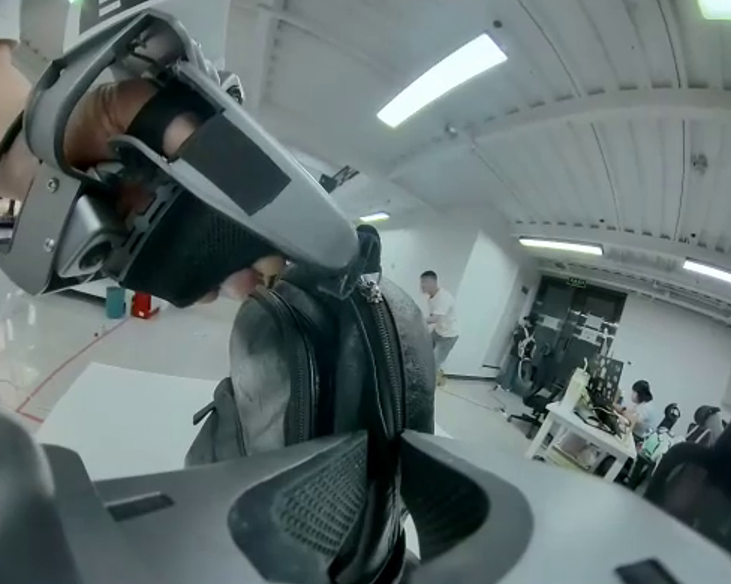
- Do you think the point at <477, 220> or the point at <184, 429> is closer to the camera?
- the point at <184, 429>
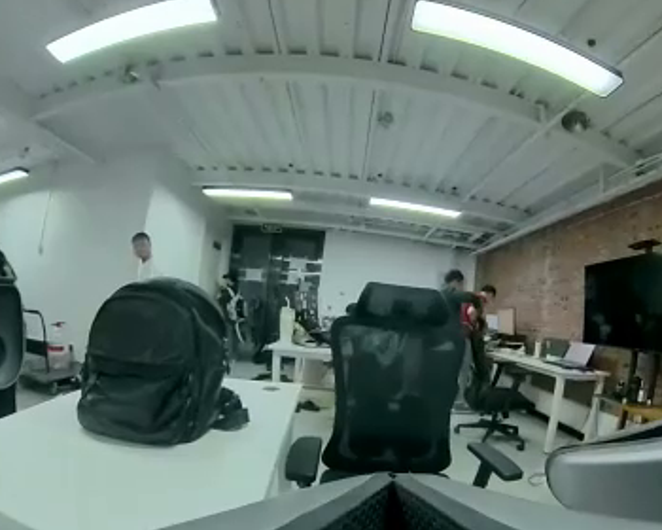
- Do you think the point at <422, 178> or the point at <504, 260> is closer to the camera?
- the point at <422, 178>
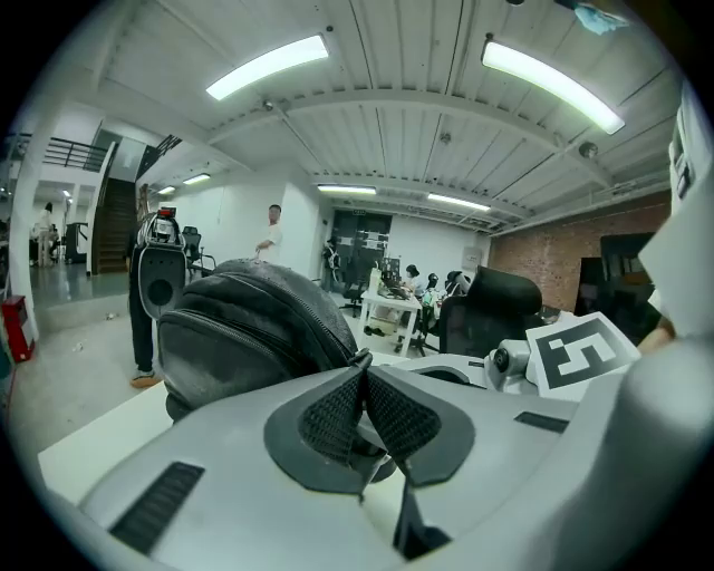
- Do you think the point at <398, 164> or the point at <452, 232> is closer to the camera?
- the point at <398, 164>
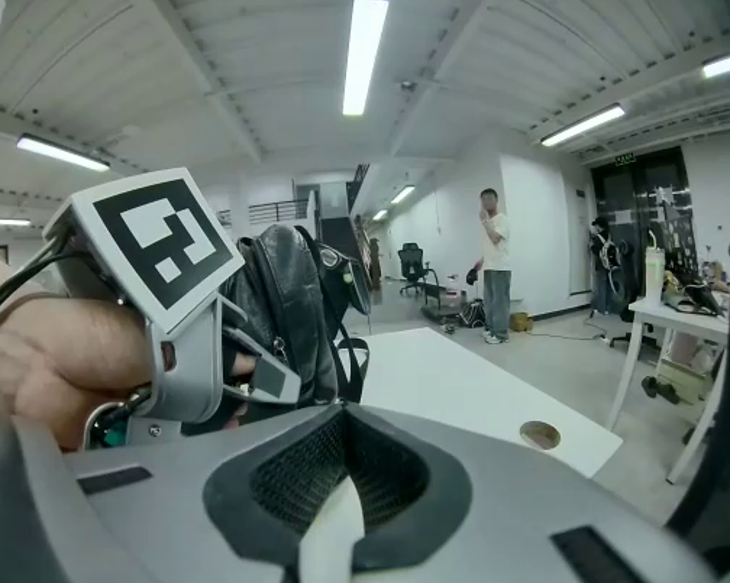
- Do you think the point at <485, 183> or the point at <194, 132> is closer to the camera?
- the point at <194, 132>
